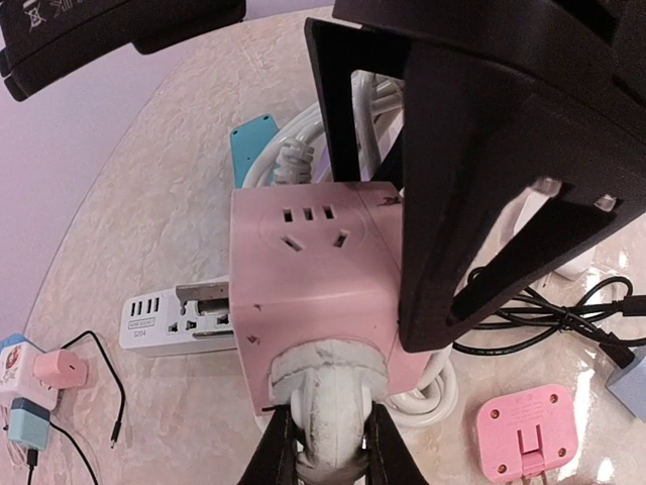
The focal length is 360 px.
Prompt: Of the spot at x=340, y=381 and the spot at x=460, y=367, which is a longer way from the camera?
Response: spot at x=460, y=367

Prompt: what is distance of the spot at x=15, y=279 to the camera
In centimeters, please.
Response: 36.5

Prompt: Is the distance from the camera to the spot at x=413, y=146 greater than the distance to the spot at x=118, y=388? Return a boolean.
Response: False

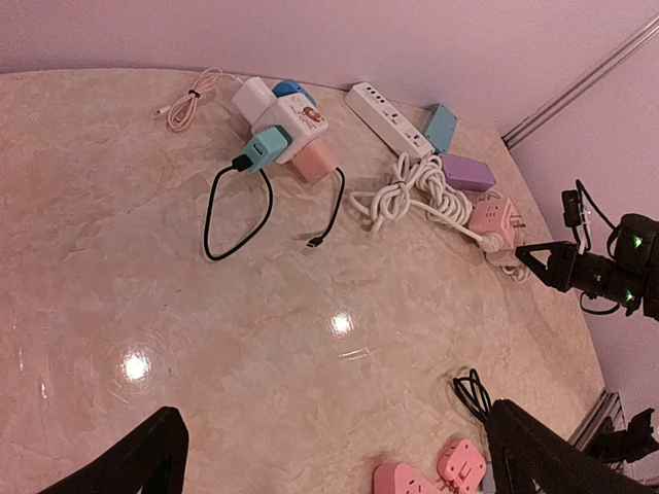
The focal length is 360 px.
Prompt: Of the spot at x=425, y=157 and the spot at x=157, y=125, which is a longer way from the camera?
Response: spot at x=425, y=157

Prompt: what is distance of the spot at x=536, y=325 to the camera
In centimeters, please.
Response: 57.3

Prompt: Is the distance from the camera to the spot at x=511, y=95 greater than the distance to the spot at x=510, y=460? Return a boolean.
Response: True

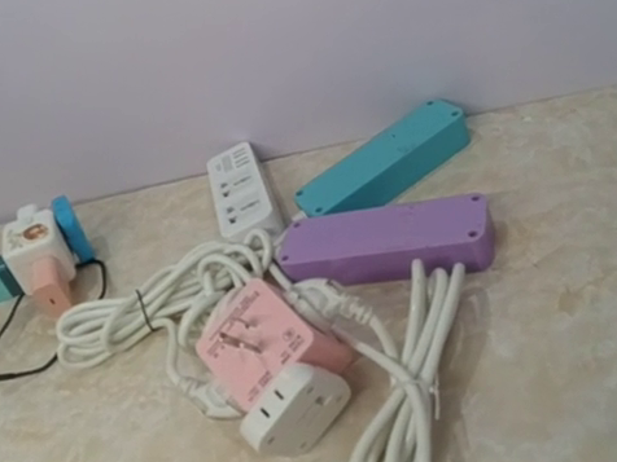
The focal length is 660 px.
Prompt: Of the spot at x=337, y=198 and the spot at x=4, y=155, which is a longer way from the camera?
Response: spot at x=4, y=155

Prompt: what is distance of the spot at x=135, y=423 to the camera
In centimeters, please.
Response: 47.8

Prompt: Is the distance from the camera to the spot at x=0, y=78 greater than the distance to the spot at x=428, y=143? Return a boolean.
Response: True

